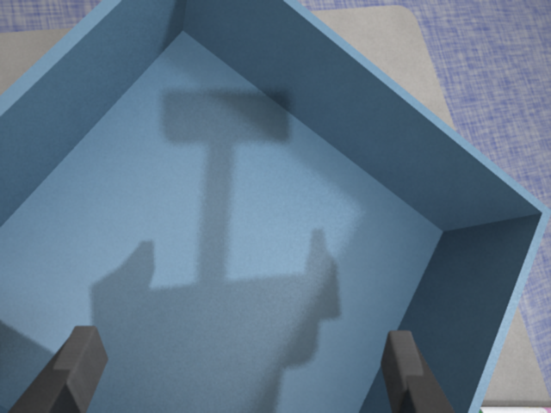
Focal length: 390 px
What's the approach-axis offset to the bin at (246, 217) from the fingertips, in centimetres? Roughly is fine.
Approx. 11 centimeters.

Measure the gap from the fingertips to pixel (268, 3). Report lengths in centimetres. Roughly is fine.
15 centimeters in a straight line.

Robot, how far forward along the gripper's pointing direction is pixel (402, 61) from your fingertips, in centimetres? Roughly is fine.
About 22 centimeters, forward only.

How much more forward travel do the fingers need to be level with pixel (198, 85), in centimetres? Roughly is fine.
Around 15 centimeters to go.

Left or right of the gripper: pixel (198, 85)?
I'd say left.

